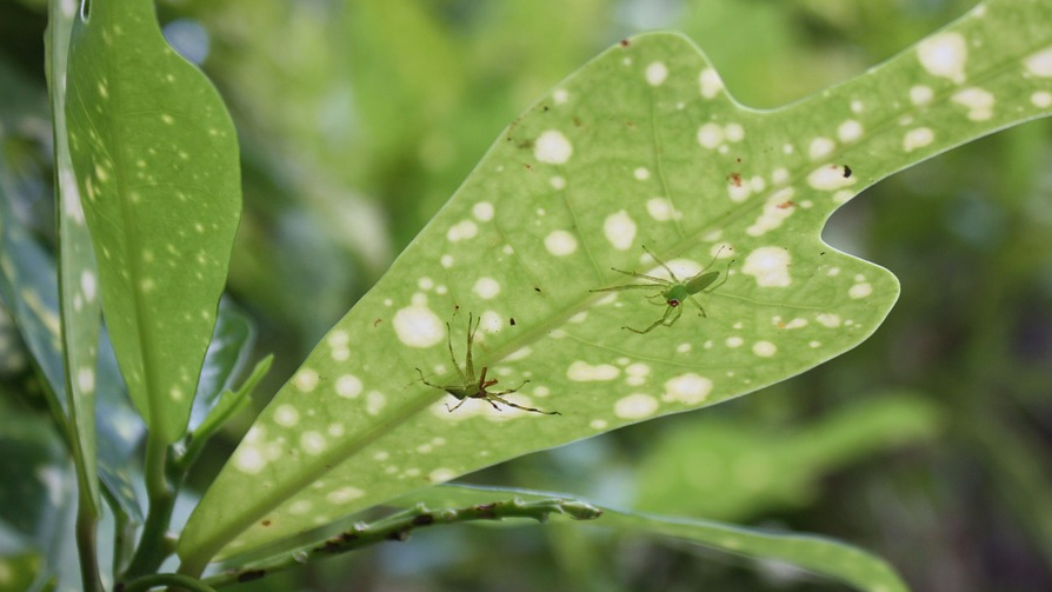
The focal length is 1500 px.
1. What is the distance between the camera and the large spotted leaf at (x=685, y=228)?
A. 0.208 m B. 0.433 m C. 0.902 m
A.
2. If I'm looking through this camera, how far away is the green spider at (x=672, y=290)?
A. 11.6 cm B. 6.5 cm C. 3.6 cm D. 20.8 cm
D.
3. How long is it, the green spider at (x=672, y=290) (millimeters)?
19 mm
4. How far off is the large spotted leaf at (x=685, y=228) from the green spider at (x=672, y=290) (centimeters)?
0.9 cm
